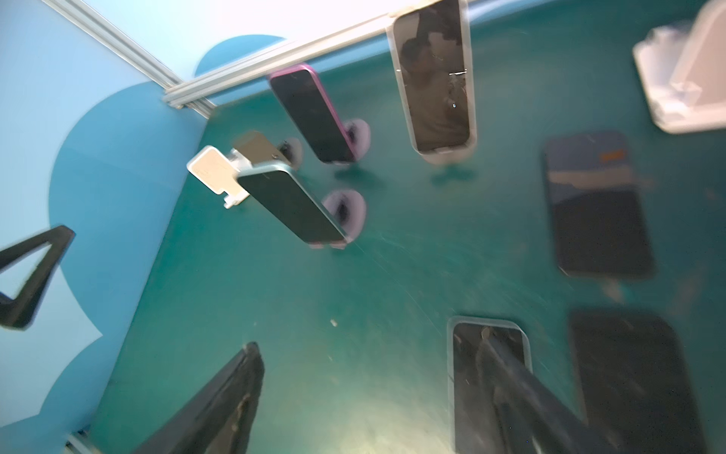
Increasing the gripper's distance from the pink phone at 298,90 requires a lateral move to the right.
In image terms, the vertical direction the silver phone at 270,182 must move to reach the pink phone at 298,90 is up.
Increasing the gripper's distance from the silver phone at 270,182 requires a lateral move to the right.
